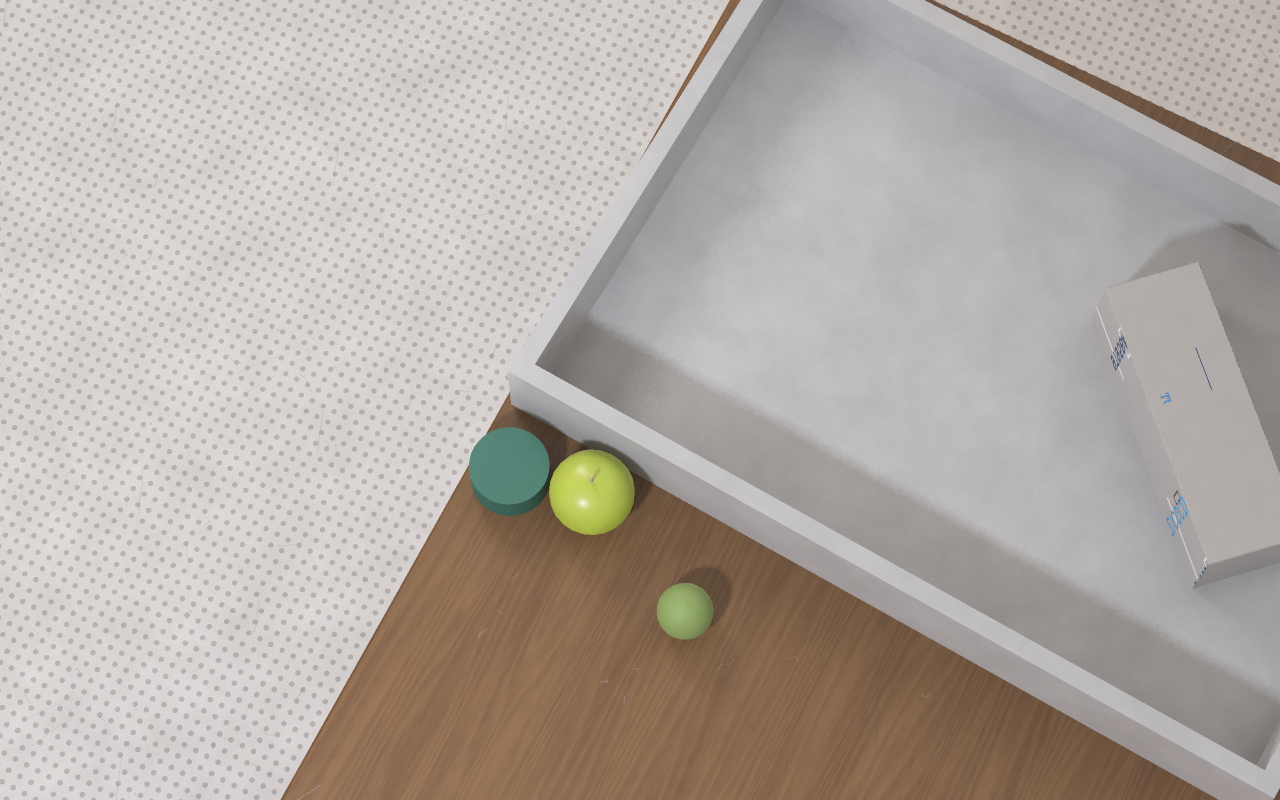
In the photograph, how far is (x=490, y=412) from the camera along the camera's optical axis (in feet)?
9.383

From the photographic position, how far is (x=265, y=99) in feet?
9.712

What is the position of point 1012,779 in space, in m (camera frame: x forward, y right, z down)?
(2.071, 0.260, 0.265)

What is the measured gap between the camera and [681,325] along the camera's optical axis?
2.171 meters

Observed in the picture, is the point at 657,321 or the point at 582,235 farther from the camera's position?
the point at 582,235

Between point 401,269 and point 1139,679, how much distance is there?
105.4 centimetres

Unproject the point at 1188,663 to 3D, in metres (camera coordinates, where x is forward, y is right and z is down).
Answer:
(2.095, 0.387, 0.186)

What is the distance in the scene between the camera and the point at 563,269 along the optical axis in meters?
2.906

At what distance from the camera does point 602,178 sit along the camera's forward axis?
2936 mm

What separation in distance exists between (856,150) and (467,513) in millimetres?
400

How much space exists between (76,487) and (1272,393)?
47.58 inches

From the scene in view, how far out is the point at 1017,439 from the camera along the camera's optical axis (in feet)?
7.038

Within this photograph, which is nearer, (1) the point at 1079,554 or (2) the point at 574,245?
(1) the point at 1079,554

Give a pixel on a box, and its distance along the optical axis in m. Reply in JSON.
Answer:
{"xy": [1193, 422], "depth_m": 2.080}

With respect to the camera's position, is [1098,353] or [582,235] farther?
[582,235]

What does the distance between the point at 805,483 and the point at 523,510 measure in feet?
0.668

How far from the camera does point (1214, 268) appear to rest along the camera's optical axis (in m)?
2.187

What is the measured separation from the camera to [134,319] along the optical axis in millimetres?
2887
